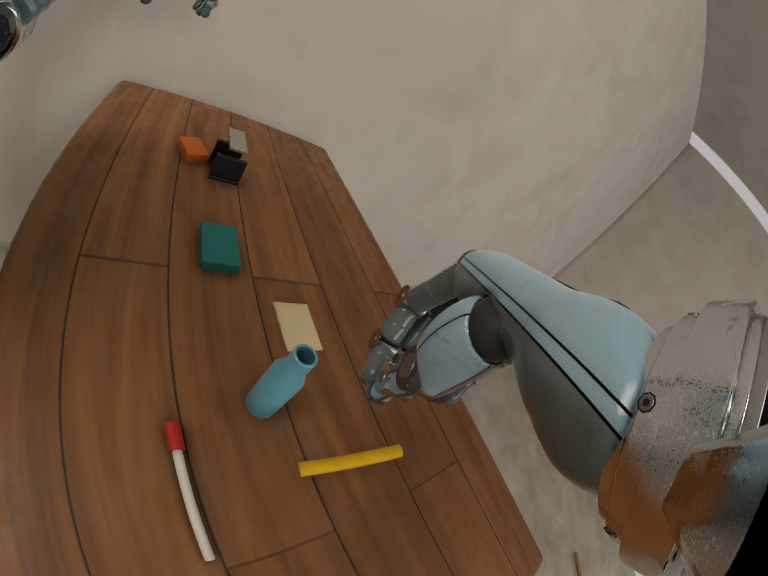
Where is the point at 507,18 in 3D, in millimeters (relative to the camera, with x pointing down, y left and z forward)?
(-1012, -464, 777)

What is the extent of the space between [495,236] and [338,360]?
1.973 metres

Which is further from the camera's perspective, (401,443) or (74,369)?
(401,443)

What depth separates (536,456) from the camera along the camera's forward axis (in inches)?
79.31

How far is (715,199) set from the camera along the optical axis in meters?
2.105

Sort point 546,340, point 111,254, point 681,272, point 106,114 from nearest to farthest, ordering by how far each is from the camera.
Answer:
1. point 546,340
2. point 111,254
3. point 106,114
4. point 681,272

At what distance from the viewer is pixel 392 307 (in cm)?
58.1

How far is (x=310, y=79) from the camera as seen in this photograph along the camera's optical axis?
790 millimetres

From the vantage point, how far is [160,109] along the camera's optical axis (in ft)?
1.587

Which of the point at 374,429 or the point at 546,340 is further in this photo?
the point at 374,429

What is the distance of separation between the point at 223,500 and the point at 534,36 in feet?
5.215

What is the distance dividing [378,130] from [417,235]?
75.5cm

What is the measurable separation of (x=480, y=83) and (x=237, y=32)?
91.8 centimetres

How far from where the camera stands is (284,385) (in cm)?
24.1

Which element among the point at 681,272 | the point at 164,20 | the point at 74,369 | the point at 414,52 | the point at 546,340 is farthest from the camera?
the point at 681,272

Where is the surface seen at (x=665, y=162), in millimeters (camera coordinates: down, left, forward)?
(-1534, -3441, 2422)

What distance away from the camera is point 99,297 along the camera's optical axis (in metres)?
0.226

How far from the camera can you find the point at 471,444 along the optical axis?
18.16 inches

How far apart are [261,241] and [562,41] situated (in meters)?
1.503

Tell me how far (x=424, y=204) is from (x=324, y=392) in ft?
4.330

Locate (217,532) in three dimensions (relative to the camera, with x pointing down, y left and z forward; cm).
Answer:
(20.7, 14.1, 17.6)

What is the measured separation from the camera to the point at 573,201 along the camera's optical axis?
7.199ft

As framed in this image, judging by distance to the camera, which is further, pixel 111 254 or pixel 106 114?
pixel 106 114
